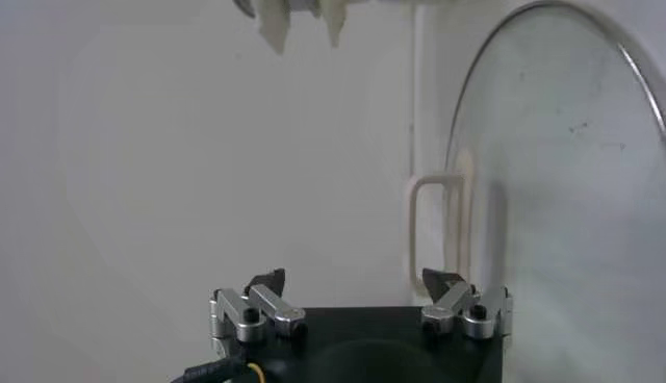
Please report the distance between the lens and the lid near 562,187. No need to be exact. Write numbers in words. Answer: Eighteen centimetres.
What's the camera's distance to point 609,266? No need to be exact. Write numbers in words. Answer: Fifteen centimetres.
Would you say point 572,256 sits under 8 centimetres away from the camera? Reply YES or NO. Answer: NO.
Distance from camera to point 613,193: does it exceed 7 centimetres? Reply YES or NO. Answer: YES.
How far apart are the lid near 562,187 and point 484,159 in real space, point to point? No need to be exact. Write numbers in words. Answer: Ten centimetres.
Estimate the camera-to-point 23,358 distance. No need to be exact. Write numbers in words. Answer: Sixty-eight centimetres.
